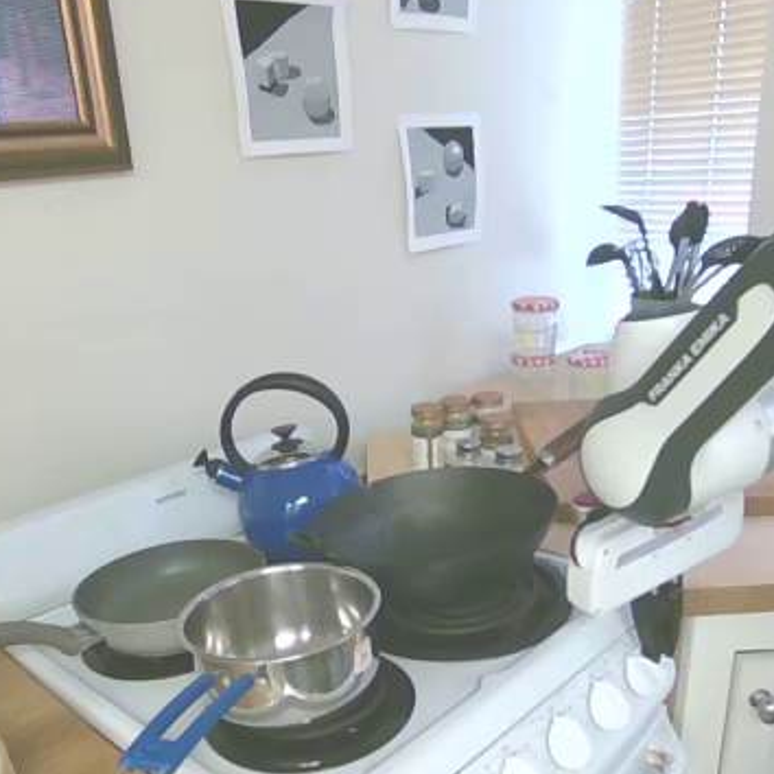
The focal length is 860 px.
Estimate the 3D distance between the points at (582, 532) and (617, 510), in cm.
11.2
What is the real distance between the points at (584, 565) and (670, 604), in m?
0.13
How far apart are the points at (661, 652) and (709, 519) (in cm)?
13.8
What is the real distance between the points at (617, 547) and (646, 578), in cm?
5.7
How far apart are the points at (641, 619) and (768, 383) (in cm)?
36.2
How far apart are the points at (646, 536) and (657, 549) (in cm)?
2.3
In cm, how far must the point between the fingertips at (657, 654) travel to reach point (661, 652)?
1.7
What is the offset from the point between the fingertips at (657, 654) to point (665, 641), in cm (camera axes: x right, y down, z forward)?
0.3, -1.6, -1.6
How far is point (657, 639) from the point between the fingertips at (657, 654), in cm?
3.4
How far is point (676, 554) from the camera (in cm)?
78.3
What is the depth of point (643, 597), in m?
0.80
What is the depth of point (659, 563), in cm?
77.4
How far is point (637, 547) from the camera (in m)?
0.76
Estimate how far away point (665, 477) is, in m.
0.58
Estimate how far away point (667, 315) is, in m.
0.67
